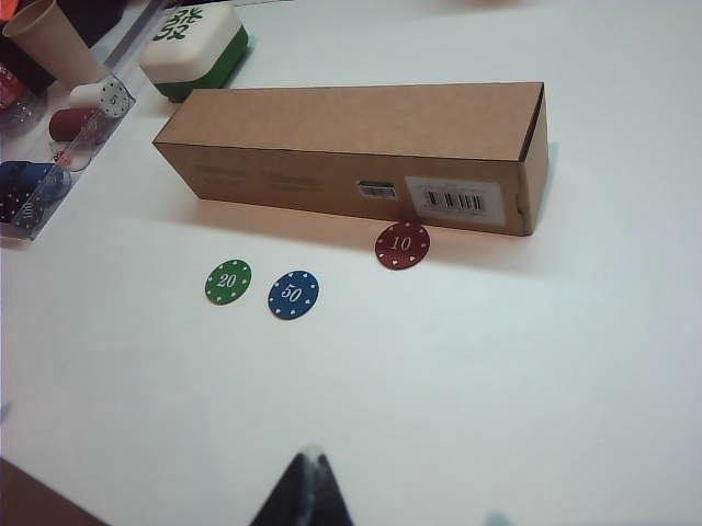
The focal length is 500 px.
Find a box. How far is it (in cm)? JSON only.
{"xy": [452, 156], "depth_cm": 28.7}
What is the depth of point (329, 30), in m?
0.536
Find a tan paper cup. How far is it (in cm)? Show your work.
Location: (40, 27)
Endpoints: (36, 62), (76, 32)
Span in pixels = √((76 − 36)² + (62 − 32)²) = 50 px
True span ≈ 6.2 cm
Depth = focal length × true span / span in pixels = 500 × 6.2 / 50 = 62.0 cm
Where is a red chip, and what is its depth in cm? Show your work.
Location: (403, 241)
Endpoints: (375, 246), (428, 246)
Span in pixels = 428 − 375 = 53 px
True span ≈ 3.8 cm
Depth = focal length × true span / span in pixels = 500 × 3.8 / 53 = 35.8 cm
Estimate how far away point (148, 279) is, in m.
0.415
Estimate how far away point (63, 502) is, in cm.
32.5
